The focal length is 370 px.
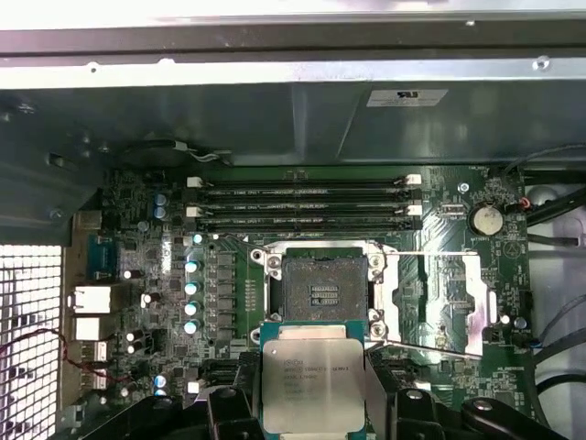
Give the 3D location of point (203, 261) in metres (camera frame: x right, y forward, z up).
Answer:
(-0.062, 0.256, -0.027)

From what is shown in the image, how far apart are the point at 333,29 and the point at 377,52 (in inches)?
0.60

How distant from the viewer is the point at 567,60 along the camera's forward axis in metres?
0.110

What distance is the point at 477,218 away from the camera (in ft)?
0.815

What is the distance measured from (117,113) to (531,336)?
0.941 ft

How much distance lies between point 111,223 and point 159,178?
4.6 centimetres

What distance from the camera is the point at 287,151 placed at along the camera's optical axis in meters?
0.229

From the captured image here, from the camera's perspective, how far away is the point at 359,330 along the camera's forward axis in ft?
0.511

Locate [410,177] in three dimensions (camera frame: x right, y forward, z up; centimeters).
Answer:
(7.9, 24.1, 3.1)

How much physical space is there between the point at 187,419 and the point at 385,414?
61 millimetres

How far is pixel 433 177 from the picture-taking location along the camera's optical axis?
0.257 meters

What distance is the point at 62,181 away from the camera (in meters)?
0.187

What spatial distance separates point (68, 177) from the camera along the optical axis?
18.9 centimetres

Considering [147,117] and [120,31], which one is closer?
[120,31]

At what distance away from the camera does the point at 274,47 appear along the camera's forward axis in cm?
11.1

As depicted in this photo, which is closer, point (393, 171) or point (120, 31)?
point (120, 31)

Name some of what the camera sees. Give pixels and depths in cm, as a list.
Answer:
- cpu cover (444, 298): 25.1 cm

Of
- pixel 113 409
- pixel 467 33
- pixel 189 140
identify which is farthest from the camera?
pixel 113 409
